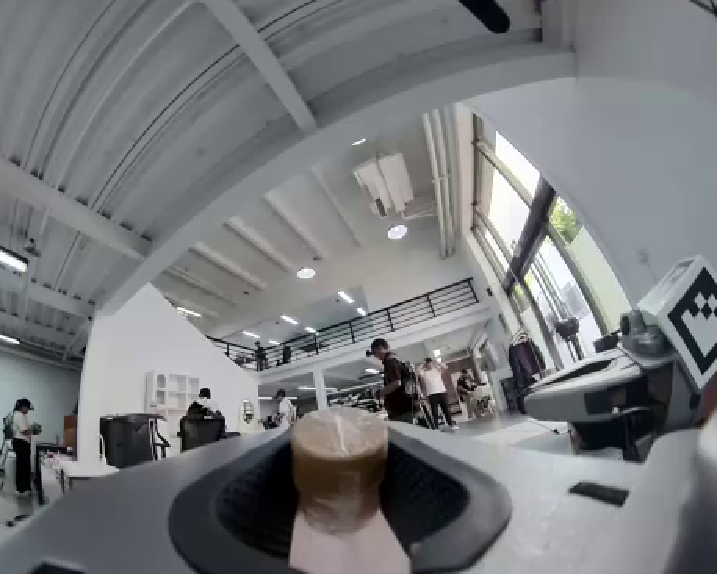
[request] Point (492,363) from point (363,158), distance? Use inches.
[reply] 250.4 in
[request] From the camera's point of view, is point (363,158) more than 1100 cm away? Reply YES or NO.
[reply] NO
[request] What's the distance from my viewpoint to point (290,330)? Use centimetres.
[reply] 873.0 cm
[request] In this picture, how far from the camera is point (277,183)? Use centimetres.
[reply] 156.0 cm
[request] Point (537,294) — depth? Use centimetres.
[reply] 396.0 cm
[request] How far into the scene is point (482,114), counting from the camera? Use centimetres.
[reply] 272.4 cm
